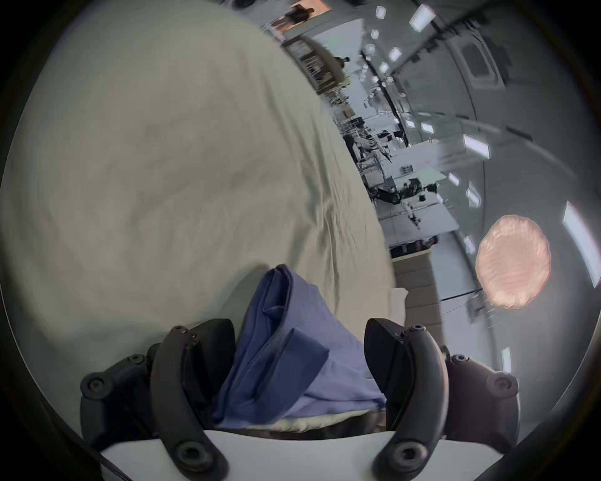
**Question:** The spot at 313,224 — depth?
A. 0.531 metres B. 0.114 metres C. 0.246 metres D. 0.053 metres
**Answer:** C.

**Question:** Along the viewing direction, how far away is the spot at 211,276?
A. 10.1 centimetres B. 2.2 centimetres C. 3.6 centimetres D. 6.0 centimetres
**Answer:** A.

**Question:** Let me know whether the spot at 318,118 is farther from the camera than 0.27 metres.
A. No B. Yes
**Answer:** B.

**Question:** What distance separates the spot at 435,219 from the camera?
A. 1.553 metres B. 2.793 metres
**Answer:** B.

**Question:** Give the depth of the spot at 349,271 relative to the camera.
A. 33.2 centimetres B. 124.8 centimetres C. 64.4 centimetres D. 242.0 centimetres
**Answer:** A.

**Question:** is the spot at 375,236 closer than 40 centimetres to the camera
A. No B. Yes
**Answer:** A.

